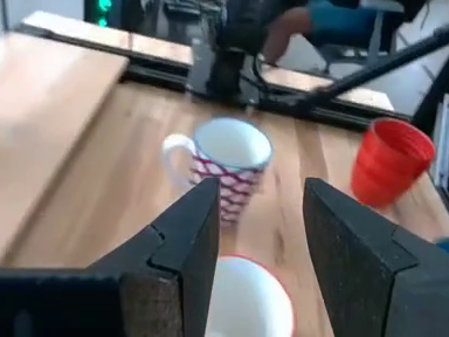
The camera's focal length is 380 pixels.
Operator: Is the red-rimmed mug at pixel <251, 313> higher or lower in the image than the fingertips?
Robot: Lower.
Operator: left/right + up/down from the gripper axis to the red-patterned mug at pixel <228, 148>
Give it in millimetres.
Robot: Left 16 mm / down 110 mm.
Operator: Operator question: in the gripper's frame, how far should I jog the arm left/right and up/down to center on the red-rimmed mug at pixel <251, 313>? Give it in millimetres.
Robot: Right 4 mm / down 175 mm.
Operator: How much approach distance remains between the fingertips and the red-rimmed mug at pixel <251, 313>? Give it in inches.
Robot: 5.0 in.
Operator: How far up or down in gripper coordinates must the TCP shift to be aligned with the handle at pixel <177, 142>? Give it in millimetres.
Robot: Down 95 mm.
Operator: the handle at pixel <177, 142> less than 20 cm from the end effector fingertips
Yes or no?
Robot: No.
